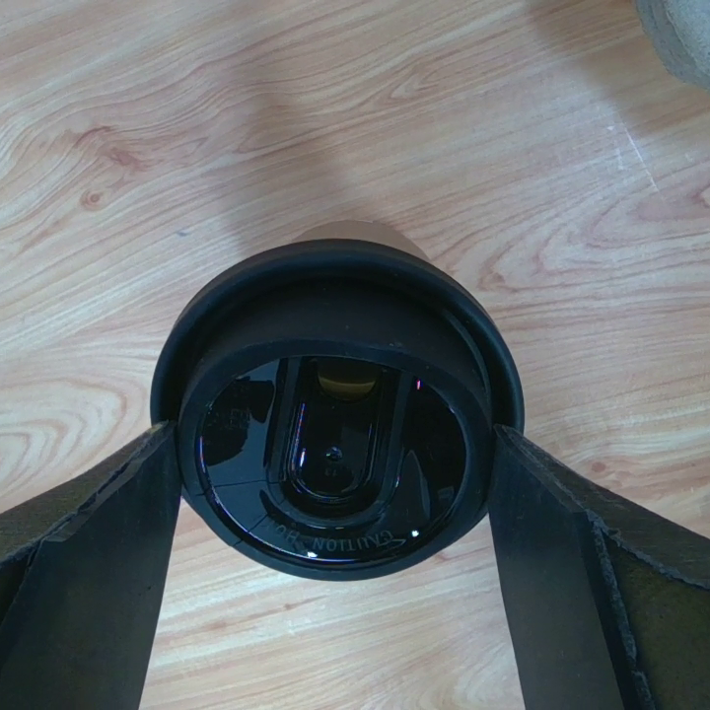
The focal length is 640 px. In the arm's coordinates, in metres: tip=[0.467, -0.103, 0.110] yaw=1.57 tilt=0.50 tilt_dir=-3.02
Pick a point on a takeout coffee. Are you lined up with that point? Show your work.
Takeout coffee: at (336, 355)
Spot straight below the gripper: (336, 442)
Error right in the image ≈ 0.002 m
Error up in the image ≈ 0.028 m
Image right, in the arm's axes = (cos(yaw), sin(yaw)) = (cos(1.57), sin(1.57)) = (0.001, 1.000)
Image up, in the arm's axes = (-sin(yaw), cos(yaw)) = (-1.000, 0.001)
Move = error right × image right + error up × image up = 0.002 × (0.001, 1.000) + 0.028 × (-1.000, 0.001) = (-0.028, 0.002) m
New position = tip + move = (0.467, -0.103) + (-0.028, 0.002) = (0.439, -0.101) m
Length of the move = √((-0.028)² + 0.002²) = 0.028 m
Lined up (within 0.02 m)? 0.028 ≥ 0.02, so no
